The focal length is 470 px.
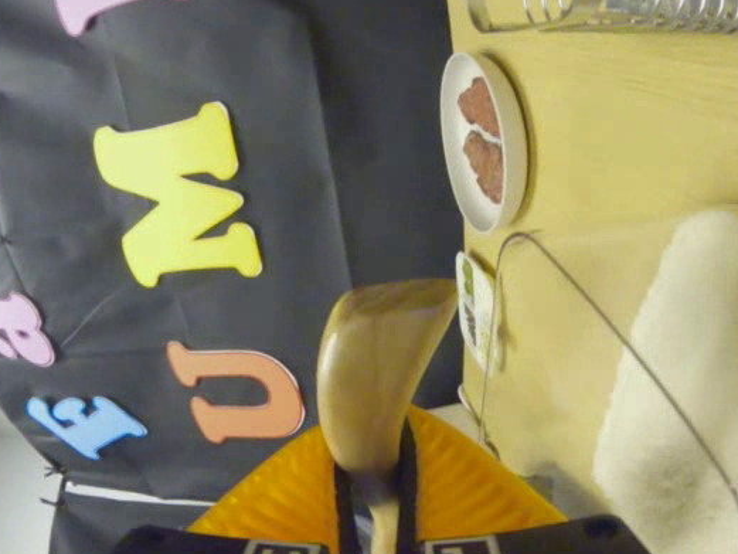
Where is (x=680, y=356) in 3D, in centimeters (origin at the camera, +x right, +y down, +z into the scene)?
(15.6, 5.0, 18.8)

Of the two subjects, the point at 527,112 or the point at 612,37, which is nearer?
the point at 612,37

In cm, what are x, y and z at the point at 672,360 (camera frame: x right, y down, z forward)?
(15.6, 5.4, 19.5)

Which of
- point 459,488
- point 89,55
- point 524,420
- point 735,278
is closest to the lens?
point 459,488

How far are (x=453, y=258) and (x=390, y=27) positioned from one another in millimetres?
477

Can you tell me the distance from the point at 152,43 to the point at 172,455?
104.4cm

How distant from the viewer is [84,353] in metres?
0.913

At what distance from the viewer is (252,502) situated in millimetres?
91

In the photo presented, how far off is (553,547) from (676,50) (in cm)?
24.5

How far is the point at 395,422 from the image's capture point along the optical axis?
10.8cm

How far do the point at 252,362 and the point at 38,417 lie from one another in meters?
0.725

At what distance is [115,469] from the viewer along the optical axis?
101.8 centimetres

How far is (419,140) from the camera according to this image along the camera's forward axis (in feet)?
2.378

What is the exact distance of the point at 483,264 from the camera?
0.616m

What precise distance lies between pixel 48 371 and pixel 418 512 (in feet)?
3.945

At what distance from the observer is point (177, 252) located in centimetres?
83.5

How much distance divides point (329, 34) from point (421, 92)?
18.6 cm

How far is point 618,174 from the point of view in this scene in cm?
26.2

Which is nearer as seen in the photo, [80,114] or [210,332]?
[80,114]

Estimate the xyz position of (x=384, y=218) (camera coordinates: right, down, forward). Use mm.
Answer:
(28, -116, 798)

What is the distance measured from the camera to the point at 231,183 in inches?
30.56

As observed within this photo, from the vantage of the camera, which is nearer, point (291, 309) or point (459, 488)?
point (459, 488)

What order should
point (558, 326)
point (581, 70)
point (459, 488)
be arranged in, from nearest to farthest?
point (459, 488) → point (581, 70) → point (558, 326)
